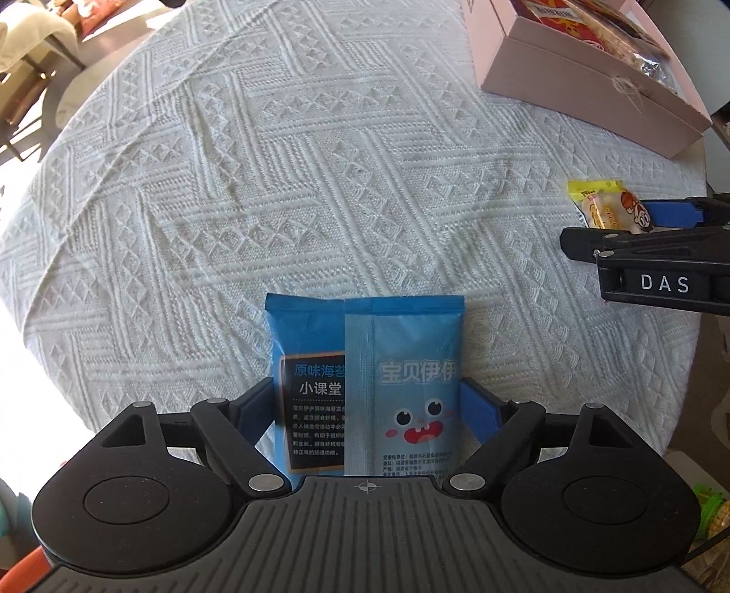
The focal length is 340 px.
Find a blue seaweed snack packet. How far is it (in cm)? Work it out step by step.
Position in the image: (368, 373)
Edges: (275, 389), (457, 391)
Apparent size = sqrt((457 - 275)^2 + (391 - 389)^2) = 182 px
True size: about 7.5 cm
Distance = focal length * true size / apparent size = 340 * 7.5 / 182 = 14.0 cm
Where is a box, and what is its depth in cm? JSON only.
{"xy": [525, 60], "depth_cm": 15.3}
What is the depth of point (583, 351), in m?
0.168
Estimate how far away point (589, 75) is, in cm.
14.6
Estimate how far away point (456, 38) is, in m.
0.199
